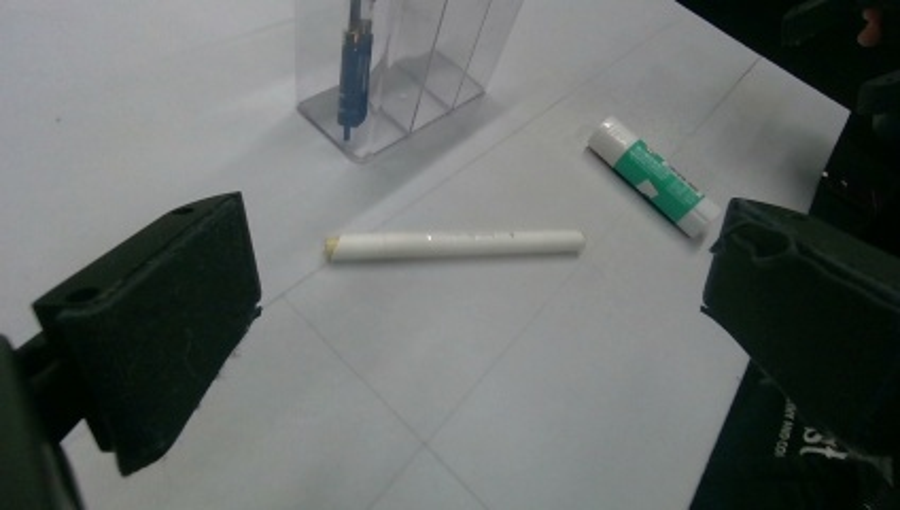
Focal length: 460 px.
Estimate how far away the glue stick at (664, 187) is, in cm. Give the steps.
True span: about 9.2 cm
Opposite edges: (598, 130), (706, 224)
Span in the image = sqrt((706 - 598)^2 + (224 - 130)^2) = 143 px
Distance from the camera = focal length * true span / span in the image = 460 * 9.2 / 143 = 29.6 cm
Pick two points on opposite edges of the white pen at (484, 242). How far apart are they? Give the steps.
True span: about 14.5 cm
Opposite edges: (325, 248), (584, 239)
Span in the image = sqrt((584 - 325)^2 + (248 - 239)^2) = 259 px
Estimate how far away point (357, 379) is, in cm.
20.1
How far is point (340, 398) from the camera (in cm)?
19.5
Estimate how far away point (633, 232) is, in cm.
29.8
